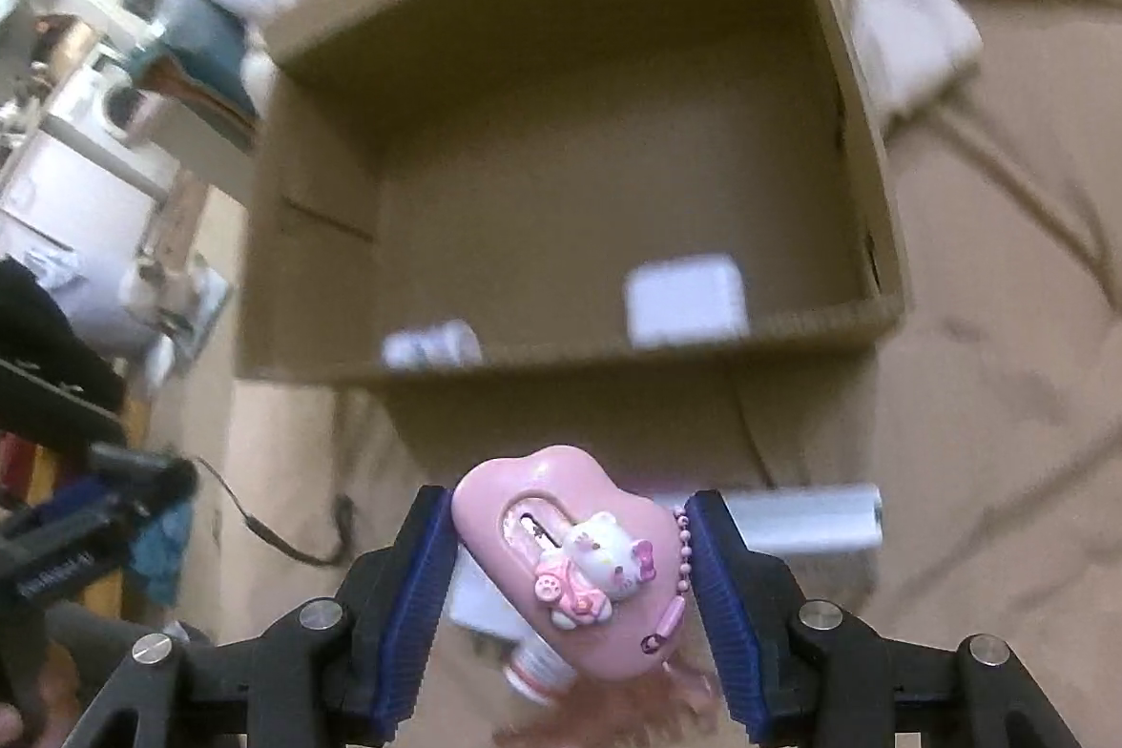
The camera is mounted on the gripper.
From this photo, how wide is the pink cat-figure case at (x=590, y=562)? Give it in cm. 3.1 centimeters.
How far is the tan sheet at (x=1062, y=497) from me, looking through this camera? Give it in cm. 16.2 centimeters.
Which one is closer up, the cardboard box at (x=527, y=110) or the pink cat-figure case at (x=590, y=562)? The pink cat-figure case.
